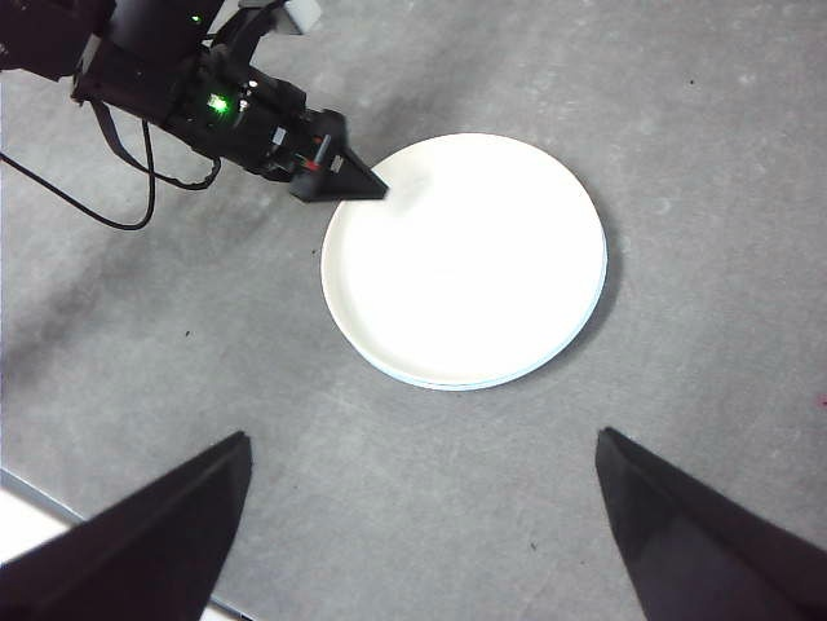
Planning a pinch grasp: is the white plate narrower than the 10 centimetres finger gap?
no
In this picture, how far from the camera is the white plate?
43.8 centimetres
